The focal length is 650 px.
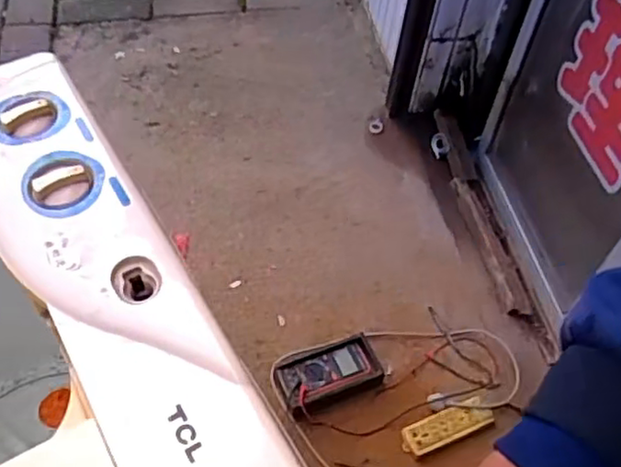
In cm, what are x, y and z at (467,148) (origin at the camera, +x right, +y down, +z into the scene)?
(45.0, -24.4, 186.6)

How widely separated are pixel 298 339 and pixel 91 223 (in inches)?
38.17

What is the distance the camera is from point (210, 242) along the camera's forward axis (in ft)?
5.158

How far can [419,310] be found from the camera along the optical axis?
1.490m

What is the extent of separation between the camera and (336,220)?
1662 mm

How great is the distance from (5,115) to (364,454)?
94.8 cm

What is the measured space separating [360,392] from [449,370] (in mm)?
214

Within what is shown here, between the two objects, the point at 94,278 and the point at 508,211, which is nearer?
the point at 94,278

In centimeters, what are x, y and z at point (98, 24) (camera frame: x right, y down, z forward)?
(-73.5, -72.6, 225.3)

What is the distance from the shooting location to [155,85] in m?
2.001

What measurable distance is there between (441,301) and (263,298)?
0.416 metres

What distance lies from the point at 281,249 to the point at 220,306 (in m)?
0.219

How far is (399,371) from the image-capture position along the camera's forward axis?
4.541 ft

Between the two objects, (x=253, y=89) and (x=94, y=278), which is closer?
(x=94, y=278)

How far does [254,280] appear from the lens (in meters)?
1.514

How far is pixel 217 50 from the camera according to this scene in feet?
6.991

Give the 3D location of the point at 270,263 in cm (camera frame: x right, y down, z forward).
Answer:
(-9.5, 7.1, 154.5)

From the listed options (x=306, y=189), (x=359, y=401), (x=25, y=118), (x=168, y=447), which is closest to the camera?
(x=168, y=447)

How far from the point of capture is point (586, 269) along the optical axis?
151.9 cm

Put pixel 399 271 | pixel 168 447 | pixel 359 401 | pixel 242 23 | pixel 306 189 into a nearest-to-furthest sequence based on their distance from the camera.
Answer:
pixel 168 447, pixel 359 401, pixel 399 271, pixel 306 189, pixel 242 23

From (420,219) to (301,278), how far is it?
0.358m

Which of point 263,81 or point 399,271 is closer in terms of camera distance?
point 399,271

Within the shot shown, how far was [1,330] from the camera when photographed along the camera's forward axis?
38.42 inches
